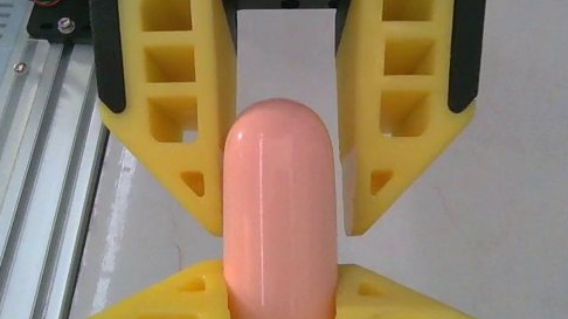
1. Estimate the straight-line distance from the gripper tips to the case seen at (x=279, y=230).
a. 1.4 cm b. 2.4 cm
b
